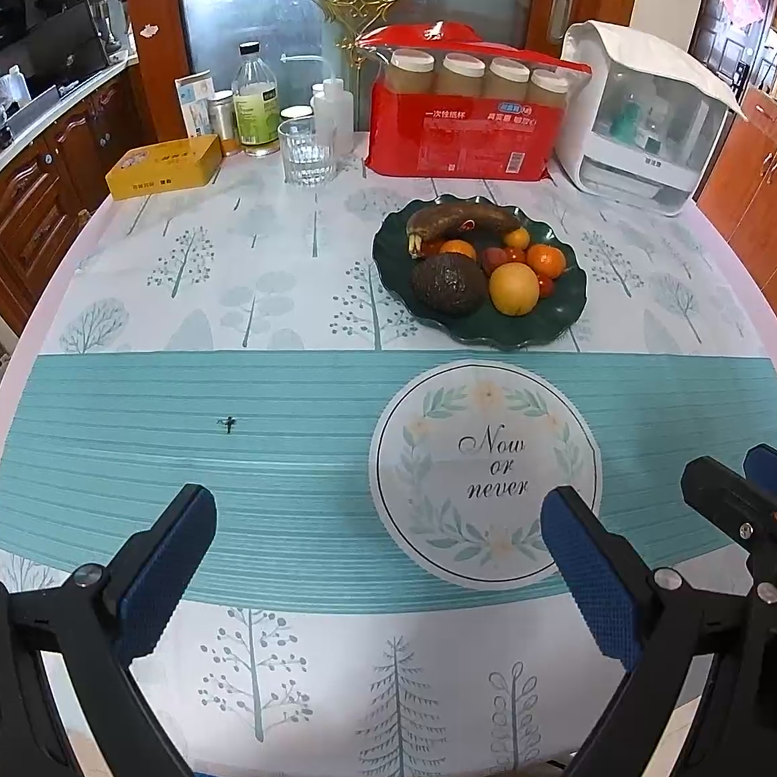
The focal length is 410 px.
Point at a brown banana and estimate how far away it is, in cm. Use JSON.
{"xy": [434, 219], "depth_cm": 40.0}
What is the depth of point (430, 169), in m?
0.549
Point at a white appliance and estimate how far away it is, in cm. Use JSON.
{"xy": [638, 135], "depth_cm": 46.8}
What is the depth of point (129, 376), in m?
0.360
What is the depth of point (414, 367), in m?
0.376
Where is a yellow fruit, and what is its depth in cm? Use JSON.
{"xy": [511, 285], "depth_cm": 37.6}
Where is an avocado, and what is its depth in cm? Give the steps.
Location: (448, 283)
Endpoints: (415, 265), (484, 300)
Size in the image = √((484 − 415)² + (300 − 265)²) = 77 px
Real size ≈ 7.3 cm
Distance from the camera = focal length × real size ÷ size in the image = 410 × 7.3 ÷ 77 = 38.9 cm
